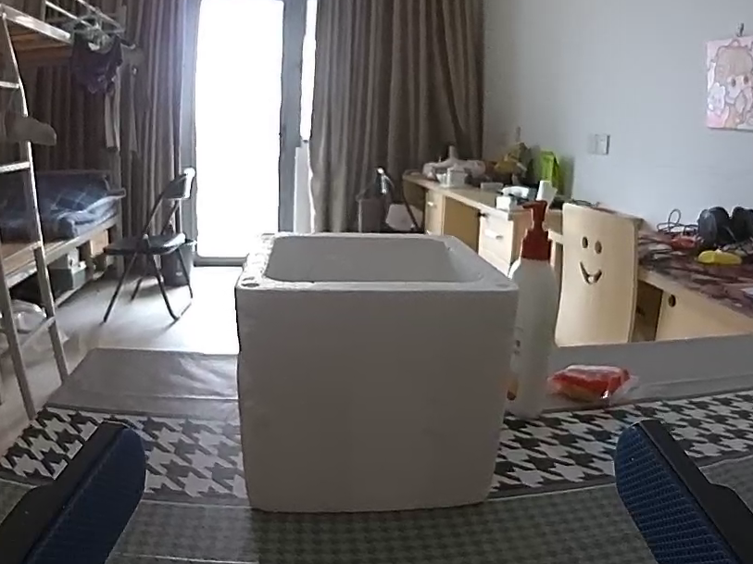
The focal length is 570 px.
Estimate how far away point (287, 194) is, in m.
3.880
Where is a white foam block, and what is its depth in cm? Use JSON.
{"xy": [376, 347], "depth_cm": 32.3}
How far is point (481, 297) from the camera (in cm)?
32.5
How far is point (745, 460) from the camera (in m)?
0.393
